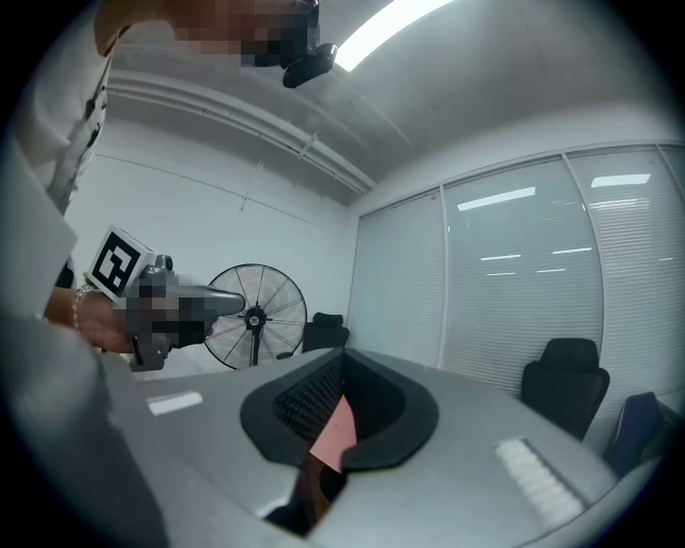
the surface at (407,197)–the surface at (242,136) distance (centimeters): 205
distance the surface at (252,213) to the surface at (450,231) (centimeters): 187
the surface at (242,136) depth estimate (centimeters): 139
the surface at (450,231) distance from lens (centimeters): 114
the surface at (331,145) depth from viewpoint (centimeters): 185
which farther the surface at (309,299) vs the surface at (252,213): surface at (309,299)
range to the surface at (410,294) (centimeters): 132
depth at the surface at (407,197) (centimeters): 150
